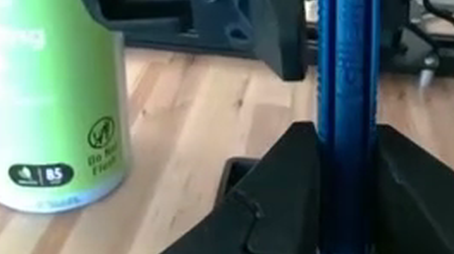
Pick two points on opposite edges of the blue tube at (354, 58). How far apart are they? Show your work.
True size ≈ 1.0 cm
Edge pixels: (319, 58), (379, 58)
Size in the image = 379 - 319 = 60 px
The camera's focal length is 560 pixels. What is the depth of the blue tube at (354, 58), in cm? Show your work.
Depth = focal length × true size / size in the image = 560 × 1.0 / 60 = 9.3 cm
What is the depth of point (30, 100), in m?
0.344
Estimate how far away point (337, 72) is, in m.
0.093
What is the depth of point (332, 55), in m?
0.093
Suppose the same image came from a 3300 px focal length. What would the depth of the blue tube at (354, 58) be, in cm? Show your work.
Depth = focal length × true size / size in the image = 3300 × 1.0 / 60 = 55.0 cm
